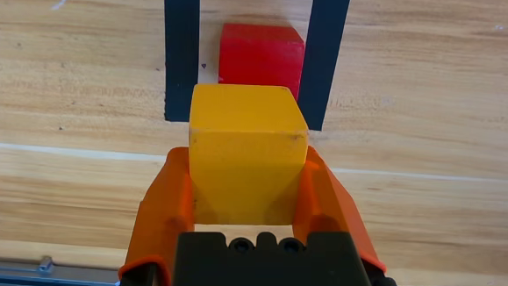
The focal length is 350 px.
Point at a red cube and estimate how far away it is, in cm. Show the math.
Location: (261, 60)
Opposite edges: (220, 51), (302, 64)
Apparent size = √((302 − 220)² + (64 − 51)²) = 83 px
Real size ≈ 4.0 cm
Depth = focal length × real size / apparent size = 350 × 4.0 / 83 = 16.9 cm
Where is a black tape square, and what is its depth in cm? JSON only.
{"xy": [182, 35], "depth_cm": 19.9}
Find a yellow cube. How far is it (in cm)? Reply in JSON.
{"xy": [246, 150], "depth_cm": 11.8}
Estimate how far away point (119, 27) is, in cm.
19.8
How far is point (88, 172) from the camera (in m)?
0.246
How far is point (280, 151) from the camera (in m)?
0.118
